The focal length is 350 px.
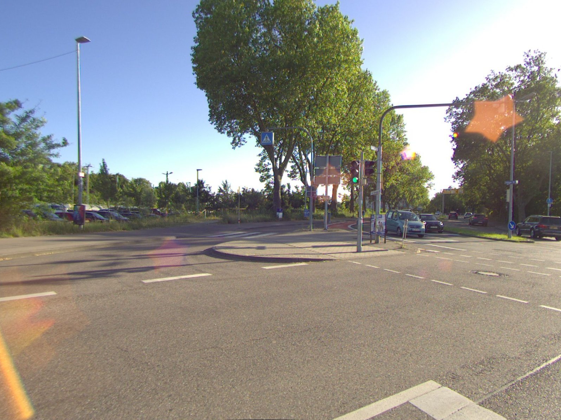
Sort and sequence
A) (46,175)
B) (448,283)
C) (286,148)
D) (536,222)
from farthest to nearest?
(286,148) > (536,222) > (46,175) > (448,283)

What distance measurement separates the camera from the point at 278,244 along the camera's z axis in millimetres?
13186

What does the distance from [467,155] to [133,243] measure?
5184cm

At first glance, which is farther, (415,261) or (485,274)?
(415,261)

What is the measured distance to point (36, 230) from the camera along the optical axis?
14.1 meters

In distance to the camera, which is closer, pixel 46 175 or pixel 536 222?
pixel 46 175

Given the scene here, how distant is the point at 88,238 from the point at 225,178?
3723 cm

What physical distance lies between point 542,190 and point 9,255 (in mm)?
54226

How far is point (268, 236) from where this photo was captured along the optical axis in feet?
54.2

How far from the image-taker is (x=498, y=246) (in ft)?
52.4

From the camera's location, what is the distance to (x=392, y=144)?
66.7m

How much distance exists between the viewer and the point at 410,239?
17.7 meters

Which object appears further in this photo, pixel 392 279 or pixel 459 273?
pixel 459 273

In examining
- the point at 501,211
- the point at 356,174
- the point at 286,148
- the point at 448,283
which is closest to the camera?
the point at 448,283

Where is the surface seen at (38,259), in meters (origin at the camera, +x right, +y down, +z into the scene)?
(-6.35, 1.24, 8.78)

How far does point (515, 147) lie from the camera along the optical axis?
148ft

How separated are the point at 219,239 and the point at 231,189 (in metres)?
35.0

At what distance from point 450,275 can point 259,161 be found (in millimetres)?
31441

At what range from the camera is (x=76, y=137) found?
15837 mm

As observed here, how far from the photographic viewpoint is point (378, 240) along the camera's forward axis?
15620mm

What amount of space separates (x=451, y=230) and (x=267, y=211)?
17.3 m

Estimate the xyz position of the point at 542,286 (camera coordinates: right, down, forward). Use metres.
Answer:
(5.38, 1.52, 7.32)

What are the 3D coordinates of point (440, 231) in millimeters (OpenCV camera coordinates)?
(12200, 1547, 26801)
